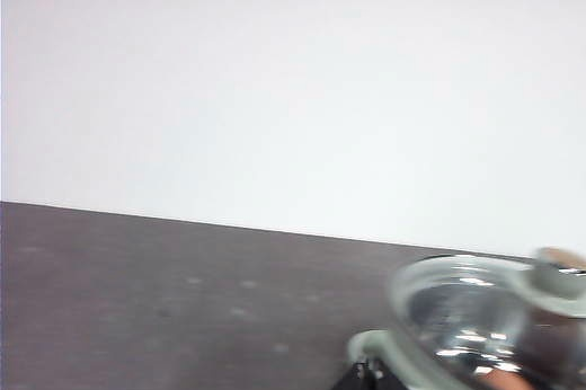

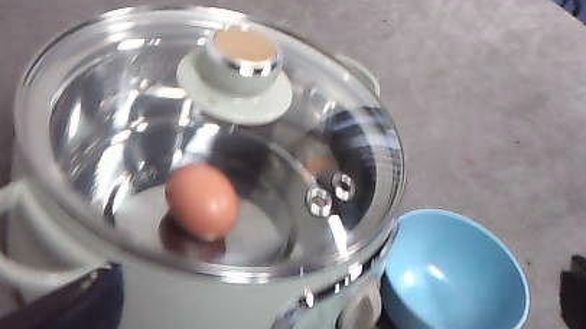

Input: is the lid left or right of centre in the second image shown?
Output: left
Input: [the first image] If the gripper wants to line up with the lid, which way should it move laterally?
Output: right
